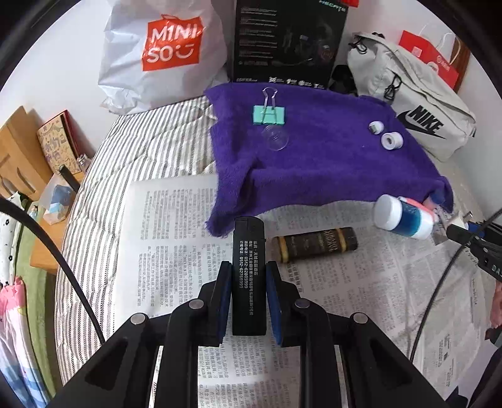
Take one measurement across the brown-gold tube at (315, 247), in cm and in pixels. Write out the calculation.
Real size: about 2.1 cm
Endpoints: (313, 232), (317, 257)
Size in pixels = sqrt((317 - 313)^2 + (257 - 232)^2) = 25 px
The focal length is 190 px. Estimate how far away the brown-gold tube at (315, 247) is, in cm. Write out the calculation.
Depth = focal length * real size / size in pixels = 190 * 2.1 / 25 = 16.0 cm
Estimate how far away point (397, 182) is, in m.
0.164
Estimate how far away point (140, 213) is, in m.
0.164
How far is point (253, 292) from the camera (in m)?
0.110
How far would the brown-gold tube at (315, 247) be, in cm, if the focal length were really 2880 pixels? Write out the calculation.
Depth = focal length * real size / size in pixels = 2880 * 2.1 / 25 = 241.9 cm
